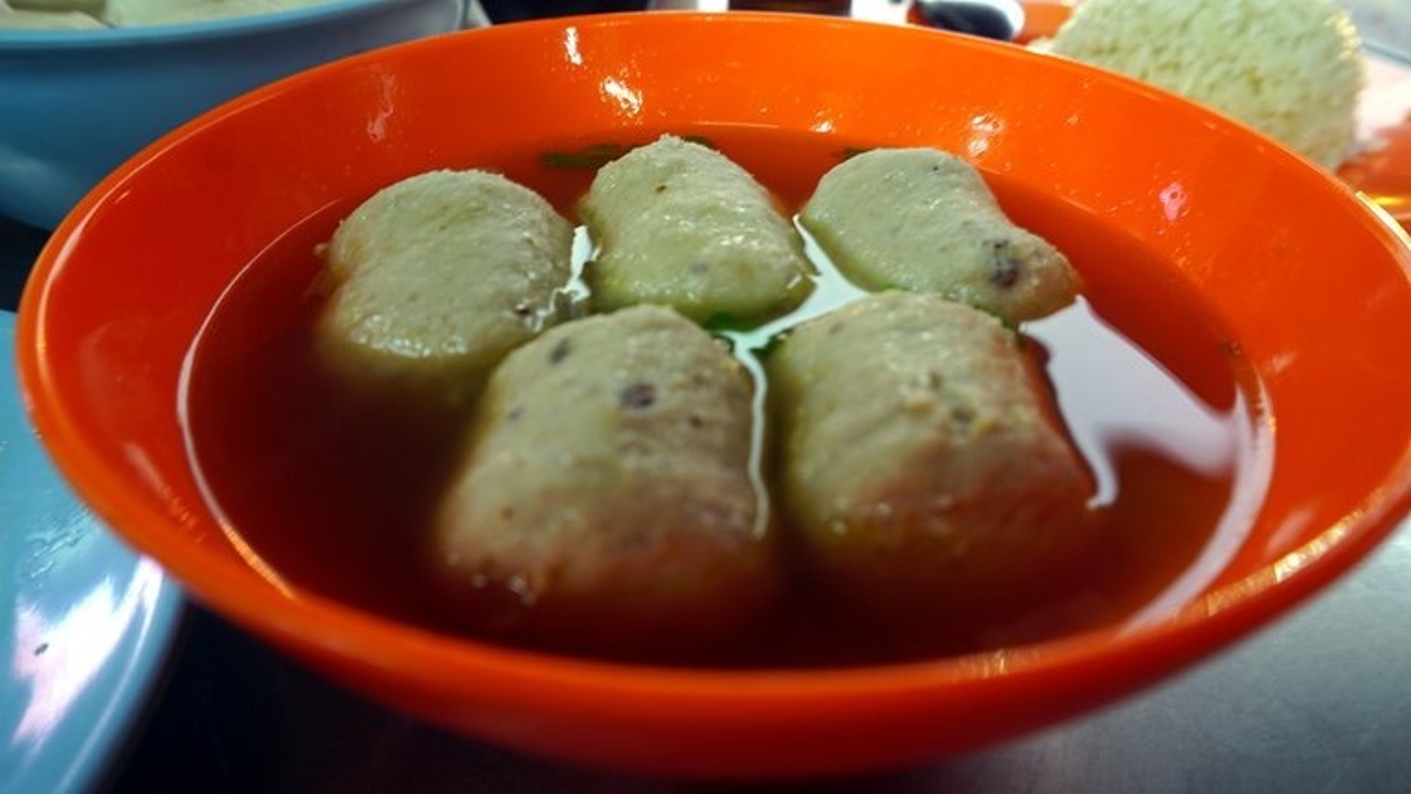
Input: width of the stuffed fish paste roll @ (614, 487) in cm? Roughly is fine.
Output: 3 centimetres.
